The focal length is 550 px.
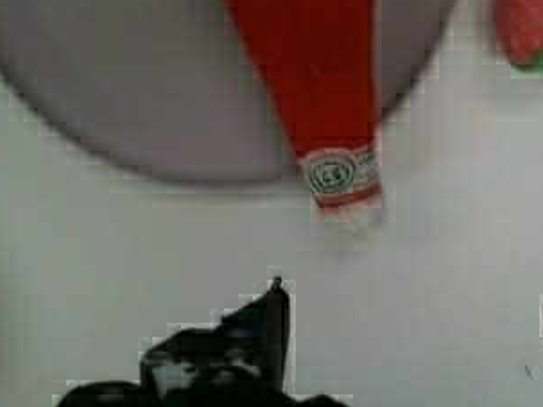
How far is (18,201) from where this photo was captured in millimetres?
308

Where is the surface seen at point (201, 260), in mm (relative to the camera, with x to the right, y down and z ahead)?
(-37, 30, 295)

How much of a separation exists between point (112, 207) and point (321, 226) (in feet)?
0.371

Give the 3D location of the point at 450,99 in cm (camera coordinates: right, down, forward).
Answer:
(10.0, -5.8, 30.3)

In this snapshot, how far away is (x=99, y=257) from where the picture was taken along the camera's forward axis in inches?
11.76

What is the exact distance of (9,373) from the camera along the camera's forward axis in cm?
28.8

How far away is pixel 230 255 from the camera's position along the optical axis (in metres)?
0.295

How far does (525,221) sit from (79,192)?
0.240 meters

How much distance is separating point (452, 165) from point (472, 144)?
0.017 m

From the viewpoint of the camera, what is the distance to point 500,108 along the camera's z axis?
0.986 feet

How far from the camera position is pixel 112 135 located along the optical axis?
29.8 cm

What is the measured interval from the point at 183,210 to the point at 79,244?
57 mm

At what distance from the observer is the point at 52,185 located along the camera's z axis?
308 mm

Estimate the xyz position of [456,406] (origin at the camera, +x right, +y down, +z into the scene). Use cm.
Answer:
(9.1, 10.0, 26.9)

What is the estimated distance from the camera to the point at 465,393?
270 millimetres

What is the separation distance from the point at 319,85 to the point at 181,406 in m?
0.183

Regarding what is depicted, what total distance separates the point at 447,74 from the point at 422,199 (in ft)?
0.244

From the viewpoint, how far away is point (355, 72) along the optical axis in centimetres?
25.5
